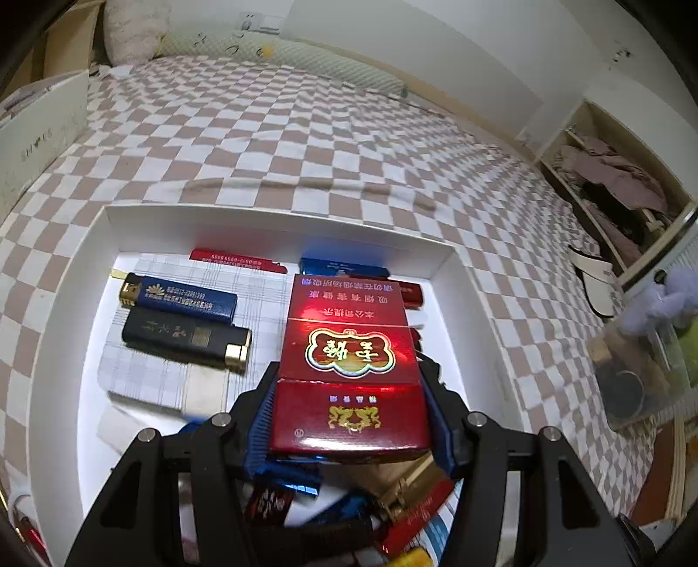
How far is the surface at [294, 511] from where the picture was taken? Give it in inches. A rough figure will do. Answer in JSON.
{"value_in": 5}
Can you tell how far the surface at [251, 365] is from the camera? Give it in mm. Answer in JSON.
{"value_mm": 142}
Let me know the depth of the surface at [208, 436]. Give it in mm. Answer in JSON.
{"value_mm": 66}
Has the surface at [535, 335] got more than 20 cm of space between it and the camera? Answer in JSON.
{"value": true}
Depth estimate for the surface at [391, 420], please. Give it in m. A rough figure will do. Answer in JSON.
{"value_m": 0.09}
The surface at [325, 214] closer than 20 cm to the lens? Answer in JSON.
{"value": false}
